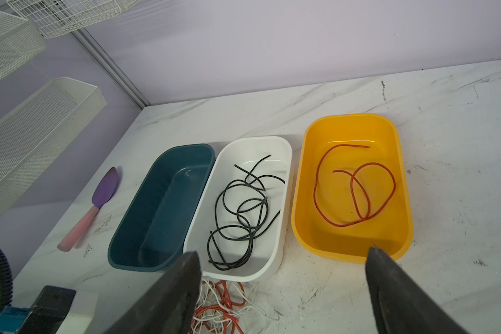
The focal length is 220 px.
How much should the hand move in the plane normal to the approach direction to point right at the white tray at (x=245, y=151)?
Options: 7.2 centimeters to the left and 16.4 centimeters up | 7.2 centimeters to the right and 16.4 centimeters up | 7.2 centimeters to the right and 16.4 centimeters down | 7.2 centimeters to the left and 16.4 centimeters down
7.2 centimeters to the left and 16.4 centimeters down
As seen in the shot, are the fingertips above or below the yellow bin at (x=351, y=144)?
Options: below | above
below
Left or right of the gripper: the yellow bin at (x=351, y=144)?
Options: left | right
right
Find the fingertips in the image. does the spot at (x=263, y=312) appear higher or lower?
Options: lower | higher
lower
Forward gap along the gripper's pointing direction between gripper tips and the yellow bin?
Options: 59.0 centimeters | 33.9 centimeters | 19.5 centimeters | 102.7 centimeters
33.9 centimeters
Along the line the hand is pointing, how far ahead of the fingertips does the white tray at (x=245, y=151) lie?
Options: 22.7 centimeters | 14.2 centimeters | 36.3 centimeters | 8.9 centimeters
36.3 centimeters
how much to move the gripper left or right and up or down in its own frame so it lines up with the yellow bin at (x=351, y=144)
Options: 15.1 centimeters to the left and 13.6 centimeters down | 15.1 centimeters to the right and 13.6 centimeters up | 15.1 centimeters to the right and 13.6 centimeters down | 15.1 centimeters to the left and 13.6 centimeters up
15.1 centimeters to the right and 13.6 centimeters down
